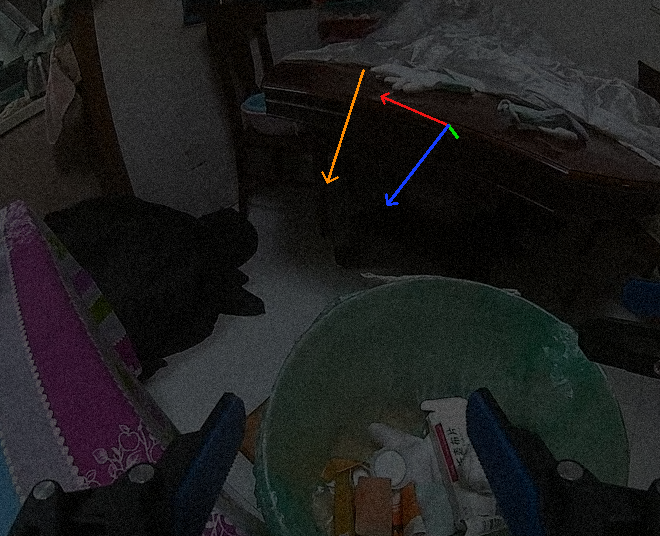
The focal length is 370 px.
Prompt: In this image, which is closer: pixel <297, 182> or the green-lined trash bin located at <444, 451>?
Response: the green-lined trash bin located at <444, 451>

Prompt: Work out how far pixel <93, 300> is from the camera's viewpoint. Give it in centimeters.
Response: approx. 60.6 cm

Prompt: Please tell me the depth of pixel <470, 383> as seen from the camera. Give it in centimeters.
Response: approx. 31.9 cm

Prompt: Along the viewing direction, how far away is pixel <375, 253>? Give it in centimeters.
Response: approx. 139.5 cm

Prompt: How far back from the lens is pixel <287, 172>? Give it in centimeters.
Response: approx. 180.9 cm

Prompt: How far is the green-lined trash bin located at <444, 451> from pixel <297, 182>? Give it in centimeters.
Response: approx. 125.8 cm

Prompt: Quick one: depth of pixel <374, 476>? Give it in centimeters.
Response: approx. 27.7 cm

